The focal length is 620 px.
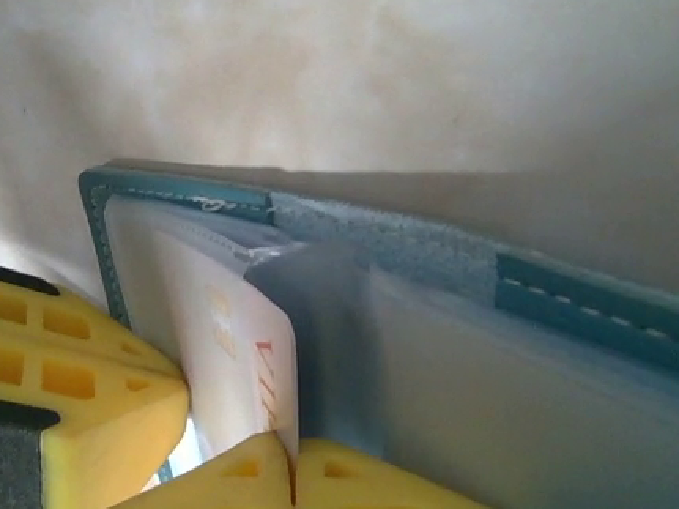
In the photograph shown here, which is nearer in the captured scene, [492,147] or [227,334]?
[492,147]

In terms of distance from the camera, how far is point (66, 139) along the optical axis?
136mm

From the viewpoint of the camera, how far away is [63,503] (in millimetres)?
103

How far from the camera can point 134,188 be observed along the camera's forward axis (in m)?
0.122

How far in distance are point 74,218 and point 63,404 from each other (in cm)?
5.9

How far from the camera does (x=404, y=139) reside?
0.275ft

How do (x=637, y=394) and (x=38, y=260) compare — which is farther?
(x=38, y=260)

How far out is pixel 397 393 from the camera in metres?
0.092

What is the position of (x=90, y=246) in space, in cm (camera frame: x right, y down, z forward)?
(-6.1, -0.2, 14.9)

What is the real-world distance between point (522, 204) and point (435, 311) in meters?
0.018

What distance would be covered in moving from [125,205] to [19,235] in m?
0.069

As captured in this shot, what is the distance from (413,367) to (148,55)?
0.071m

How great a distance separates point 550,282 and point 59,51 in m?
0.107

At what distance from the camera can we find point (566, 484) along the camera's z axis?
7.7 cm

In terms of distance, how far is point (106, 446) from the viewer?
0.352 ft

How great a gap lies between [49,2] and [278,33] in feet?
0.202

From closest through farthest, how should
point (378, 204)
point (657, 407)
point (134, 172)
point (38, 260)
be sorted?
point (657, 407)
point (378, 204)
point (134, 172)
point (38, 260)

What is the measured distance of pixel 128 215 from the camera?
0.123 metres

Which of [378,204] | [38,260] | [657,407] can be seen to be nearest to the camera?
[657,407]

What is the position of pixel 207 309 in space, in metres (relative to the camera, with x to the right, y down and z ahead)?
(-0.024, 0.010, 0.110)

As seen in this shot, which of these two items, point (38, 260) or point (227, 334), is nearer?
point (227, 334)

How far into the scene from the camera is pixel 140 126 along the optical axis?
0.386ft

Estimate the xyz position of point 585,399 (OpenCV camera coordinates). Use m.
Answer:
(0.028, 0.016, 0.073)
